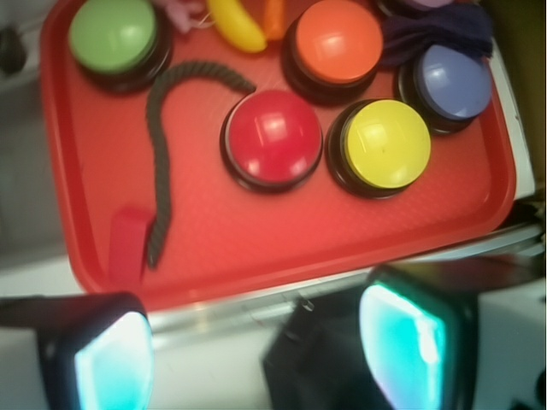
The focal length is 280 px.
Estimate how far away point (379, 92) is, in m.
0.253
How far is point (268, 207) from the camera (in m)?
0.247
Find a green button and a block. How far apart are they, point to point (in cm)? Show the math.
Green button: at (112, 32), depth: about 21.1 cm
Block: at (128, 244), depth: about 23.1 cm
Difference in the image plane: about 16.9 cm
Depth difference = 23.1 - 21.1 = 2.0 cm
Total distance = sqrt(difference in the image plane^2 + depth difference^2) = sqrt(16.9^2 + 2.0^2) = 17.0 cm
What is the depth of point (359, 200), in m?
0.251
